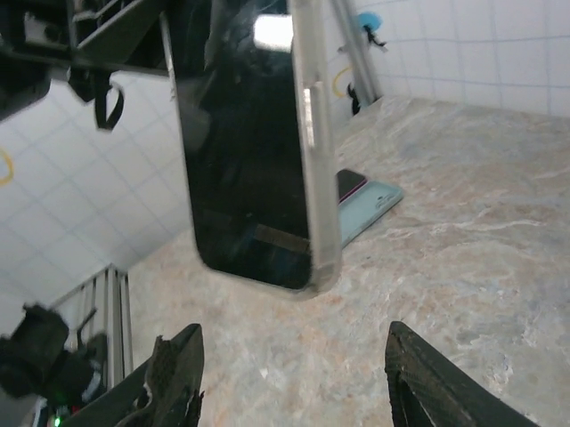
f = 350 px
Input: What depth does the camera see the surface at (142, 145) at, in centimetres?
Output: 70 cm
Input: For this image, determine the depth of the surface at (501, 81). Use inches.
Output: 22 in
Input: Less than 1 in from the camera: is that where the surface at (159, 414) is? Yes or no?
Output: No
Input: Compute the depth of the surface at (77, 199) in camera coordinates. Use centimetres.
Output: 69 cm
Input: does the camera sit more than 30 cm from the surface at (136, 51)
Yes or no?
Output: No
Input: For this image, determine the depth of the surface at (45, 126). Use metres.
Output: 0.62 m
